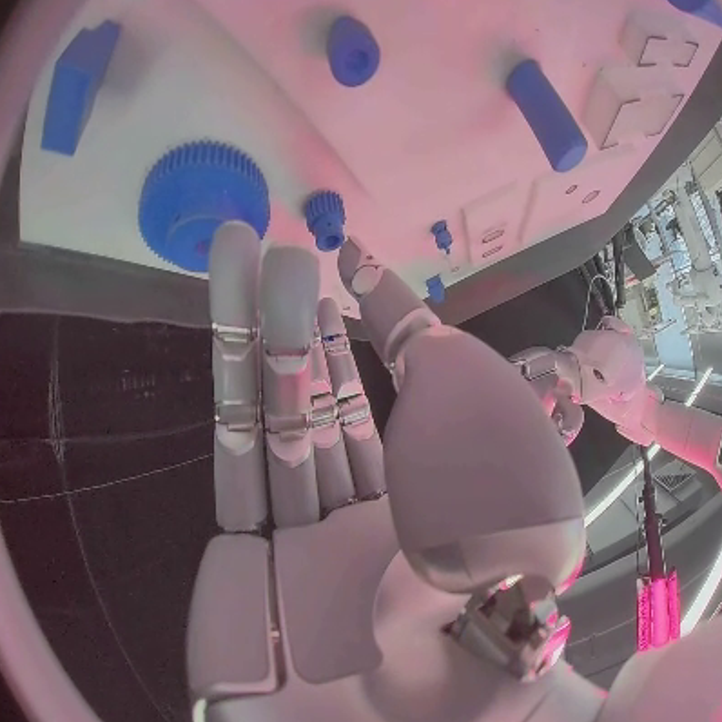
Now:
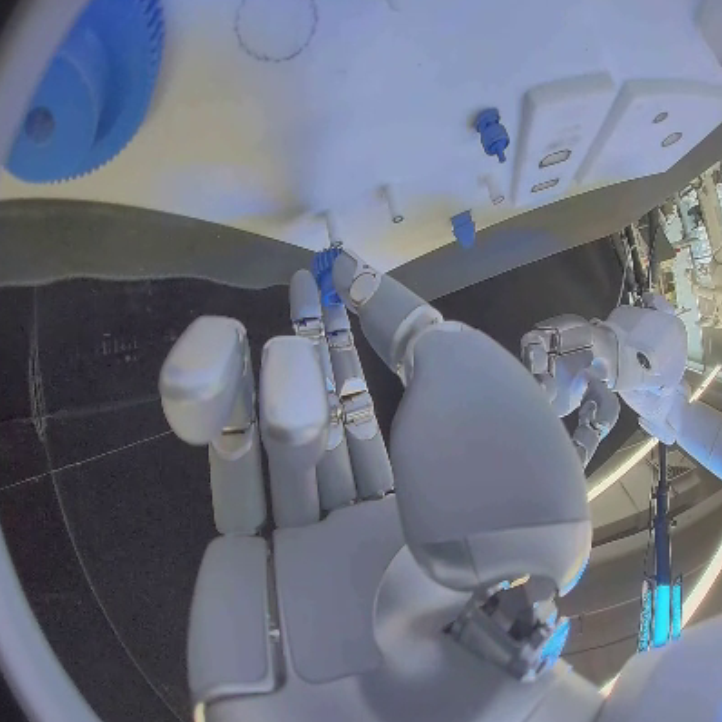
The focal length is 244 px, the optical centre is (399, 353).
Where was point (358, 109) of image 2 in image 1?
[360, 236]
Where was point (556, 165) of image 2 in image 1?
[495, 239]
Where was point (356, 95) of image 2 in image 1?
[359, 230]
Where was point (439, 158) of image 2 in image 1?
[411, 251]
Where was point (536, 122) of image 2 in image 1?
[470, 222]
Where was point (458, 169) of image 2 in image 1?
[424, 254]
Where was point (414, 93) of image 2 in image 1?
[391, 224]
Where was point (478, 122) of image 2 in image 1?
[432, 229]
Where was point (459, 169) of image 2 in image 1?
[425, 254]
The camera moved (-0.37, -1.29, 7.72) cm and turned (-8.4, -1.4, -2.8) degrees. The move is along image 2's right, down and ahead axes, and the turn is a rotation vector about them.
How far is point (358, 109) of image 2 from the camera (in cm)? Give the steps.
Same point in image 1: (360, 236)
Lens distortion: too large to triangulate
Depth by eye ≈ 8.1 cm
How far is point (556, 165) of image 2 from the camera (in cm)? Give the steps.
Same point in image 1: (495, 239)
Lens distortion: too large to triangulate
Depth by eye ≈ 13.8 cm
